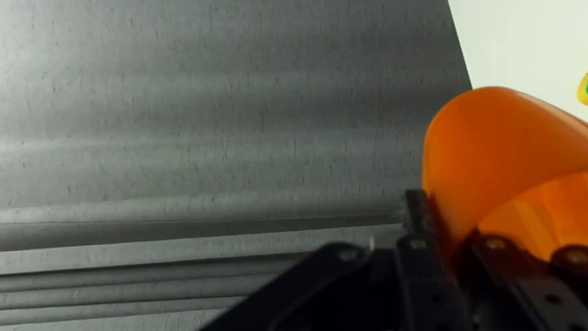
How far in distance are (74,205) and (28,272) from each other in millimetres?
154

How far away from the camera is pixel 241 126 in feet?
3.761

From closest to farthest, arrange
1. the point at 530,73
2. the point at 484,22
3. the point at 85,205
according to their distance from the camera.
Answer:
1. the point at 530,73
2. the point at 484,22
3. the point at 85,205

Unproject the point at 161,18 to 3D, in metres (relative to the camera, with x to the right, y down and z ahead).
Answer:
(-0.319, -0.358, 1.228)

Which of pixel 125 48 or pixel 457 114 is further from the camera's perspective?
pixel 125 48

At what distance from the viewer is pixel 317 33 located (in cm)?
121.4

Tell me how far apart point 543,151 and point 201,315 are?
36.66 inches

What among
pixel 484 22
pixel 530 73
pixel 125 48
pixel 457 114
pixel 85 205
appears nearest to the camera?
pixel 457 114

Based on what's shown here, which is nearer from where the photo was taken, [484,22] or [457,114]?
[457,114]

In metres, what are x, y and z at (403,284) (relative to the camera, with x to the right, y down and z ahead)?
(0.023, 0.025, 0.102)

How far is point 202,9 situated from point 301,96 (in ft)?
1.099

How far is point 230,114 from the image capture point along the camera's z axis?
3.788ft

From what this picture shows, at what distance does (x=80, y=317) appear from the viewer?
98.7 cm

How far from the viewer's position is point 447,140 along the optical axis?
0.162 m

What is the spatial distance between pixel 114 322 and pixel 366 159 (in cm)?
61.2

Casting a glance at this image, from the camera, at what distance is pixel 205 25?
122.2 cm

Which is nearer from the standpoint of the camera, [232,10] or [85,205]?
[85,205]

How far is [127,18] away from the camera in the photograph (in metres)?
1.227

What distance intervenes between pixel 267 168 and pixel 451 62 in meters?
0.523

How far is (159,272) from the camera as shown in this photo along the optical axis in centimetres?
101.2

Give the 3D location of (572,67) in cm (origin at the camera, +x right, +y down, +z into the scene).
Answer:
(30.1, -10.6, 51.0)

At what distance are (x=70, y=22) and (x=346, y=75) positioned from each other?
26.38 inches

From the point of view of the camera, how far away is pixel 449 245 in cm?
13.6
